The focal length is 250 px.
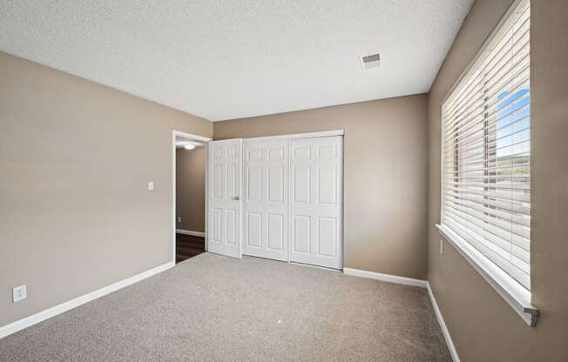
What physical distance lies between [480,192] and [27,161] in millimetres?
3563

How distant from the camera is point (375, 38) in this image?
73.7 inches

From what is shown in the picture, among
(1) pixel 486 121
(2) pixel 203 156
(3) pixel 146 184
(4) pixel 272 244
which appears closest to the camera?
(1) pixel 486 121

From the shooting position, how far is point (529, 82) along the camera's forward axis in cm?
97

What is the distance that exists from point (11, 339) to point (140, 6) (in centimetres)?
277

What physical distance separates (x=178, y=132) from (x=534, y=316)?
4011 millimetres

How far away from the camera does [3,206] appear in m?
2.07

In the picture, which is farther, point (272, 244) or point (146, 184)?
point (272, 244)

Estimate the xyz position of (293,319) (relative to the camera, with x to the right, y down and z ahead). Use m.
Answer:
(0.09, 1.30, 2.31)

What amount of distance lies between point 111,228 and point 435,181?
3.69 m

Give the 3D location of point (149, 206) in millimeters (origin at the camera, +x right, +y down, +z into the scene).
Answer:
(-1824, 348, 3340)

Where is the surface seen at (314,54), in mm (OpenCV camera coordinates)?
(265, -1086, 2111)

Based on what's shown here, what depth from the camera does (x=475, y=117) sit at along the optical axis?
160cm

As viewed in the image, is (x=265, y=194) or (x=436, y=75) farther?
(x=265, y=194)

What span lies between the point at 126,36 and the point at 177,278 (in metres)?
2.77

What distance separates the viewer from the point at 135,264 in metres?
3.16

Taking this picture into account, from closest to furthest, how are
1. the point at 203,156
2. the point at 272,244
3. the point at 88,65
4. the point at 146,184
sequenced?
the point at 88,65 < the point at 146,184 < the point at 272,244 < the point at 203,156

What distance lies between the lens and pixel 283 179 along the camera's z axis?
3881mm

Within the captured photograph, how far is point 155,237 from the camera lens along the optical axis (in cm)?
342

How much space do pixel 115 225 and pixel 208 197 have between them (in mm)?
1635

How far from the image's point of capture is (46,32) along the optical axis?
1.80m

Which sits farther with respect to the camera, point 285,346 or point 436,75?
point 436,75

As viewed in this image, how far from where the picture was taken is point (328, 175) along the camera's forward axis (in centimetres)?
358
